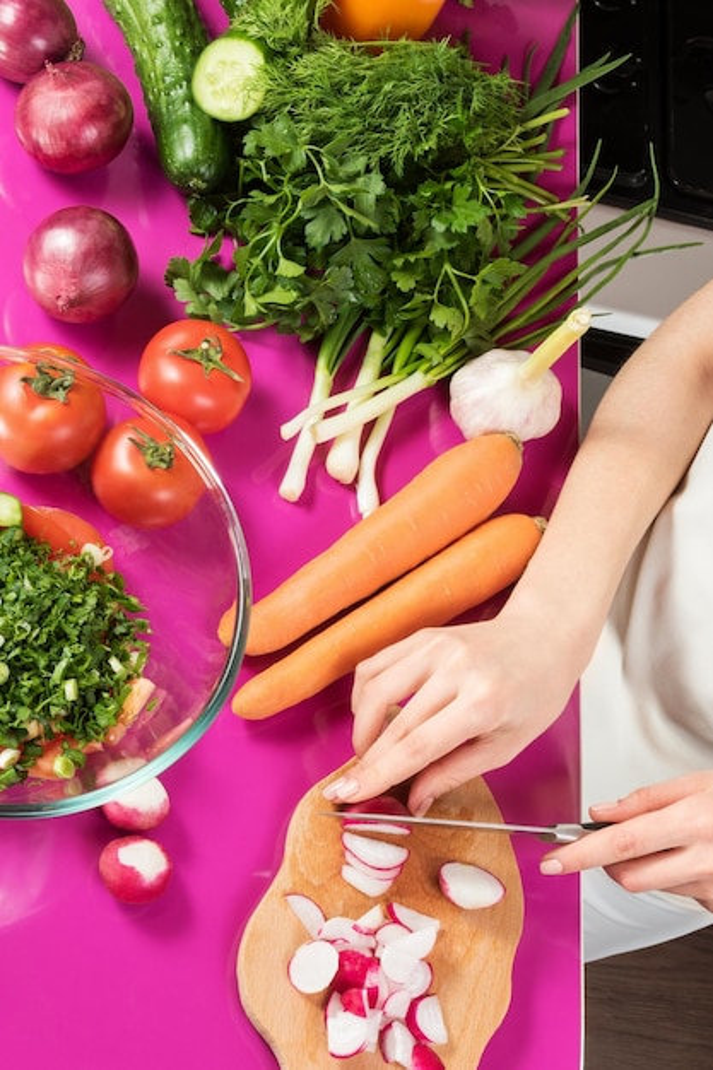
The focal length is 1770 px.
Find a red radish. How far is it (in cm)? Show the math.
Position in the image: (135, 869)
Edge pixels: (100, 855), (168, 881)
Apparent size = √((168 - 100)² + (881 - 855)²) = 73 px
True size ≈ 3.7 cm
Depth = focal length · true size / apparent size = 1770 · 3.7 / 73 = 89.7 cm
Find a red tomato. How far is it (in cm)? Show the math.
Position in the image: (146, 474)
Edge pixels: (105, 435), (187, 515)
Apparent size = √((187 - 105)² + (515 - 435)²) = 115 px
True size ≈ 6.0 cm
Depth = focal length · true size / apparent size = 1770 · 6.0 / 115 = 92.3 cm
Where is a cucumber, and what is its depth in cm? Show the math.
Position in the image: (229, 77)
Edge pixels: (226, 122), (235, 31)
Apparent size = √((235 - 226)² + (122 - 31)²) = 91 px
True size ≈ 5.2 cm
Depth = focal length · true size / apparent size = 1770 · 5.2 / 91 = 101.1 cm
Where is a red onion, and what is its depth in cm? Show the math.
Position in the image: (74, 117)
Edge pixels: (16, 129), (132, 105)
Apparent size = √((132 - 16)² + (129 - 105)²) = 118 px
True size ≈ 6.7 cm
Depth = focal length · true size / apparent size = 1770 · 6.7 / 118 = 100.5 cm
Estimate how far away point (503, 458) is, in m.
1.02
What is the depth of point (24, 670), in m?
0.85
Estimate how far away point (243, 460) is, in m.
1.02
